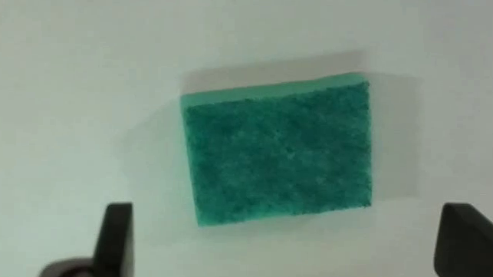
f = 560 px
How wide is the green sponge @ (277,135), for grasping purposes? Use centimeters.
8.7 cm
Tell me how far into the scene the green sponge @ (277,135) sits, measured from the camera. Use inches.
10.5 in
